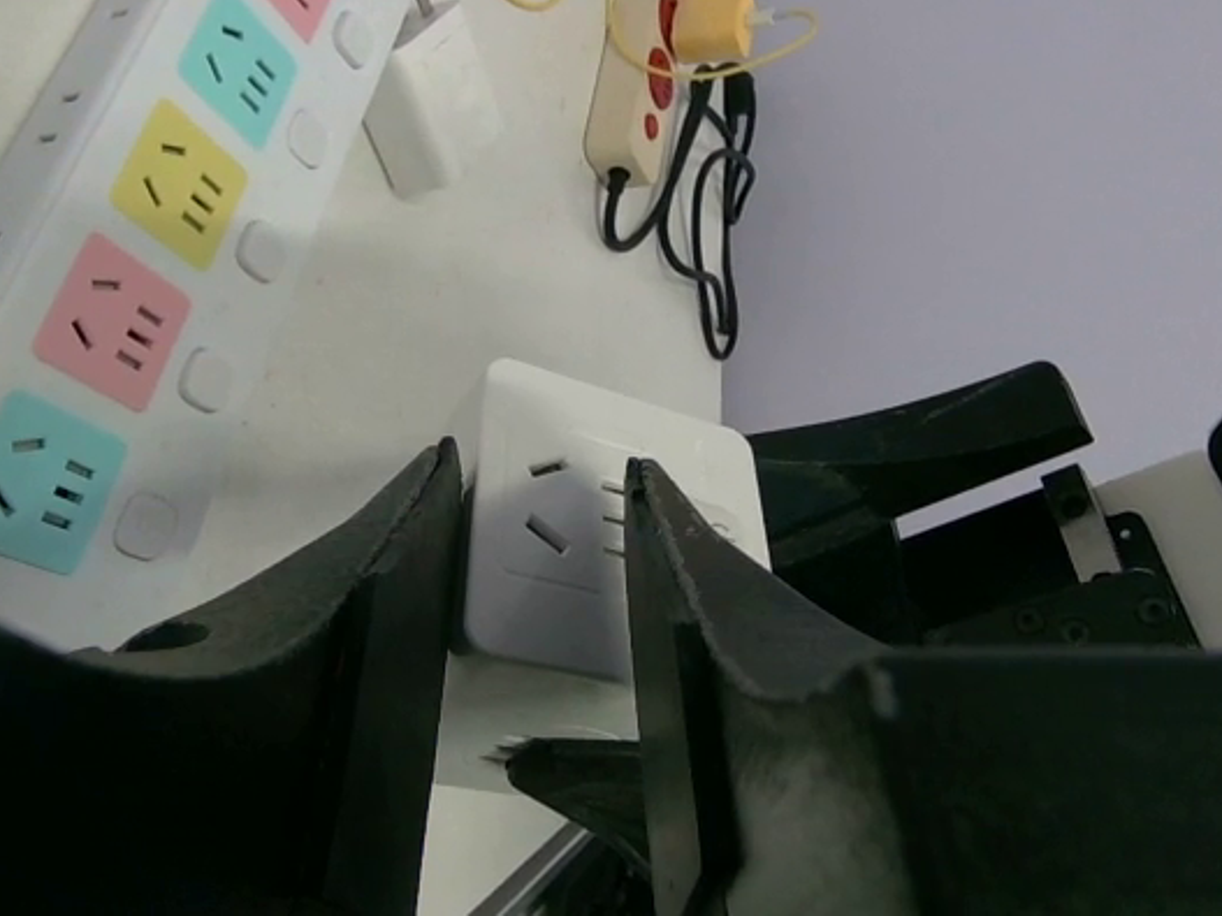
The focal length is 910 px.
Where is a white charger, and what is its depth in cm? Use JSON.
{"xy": [437, 93], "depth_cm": 33.8}
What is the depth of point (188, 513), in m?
0.242
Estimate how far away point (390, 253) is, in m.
0.364
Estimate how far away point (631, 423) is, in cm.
17.0
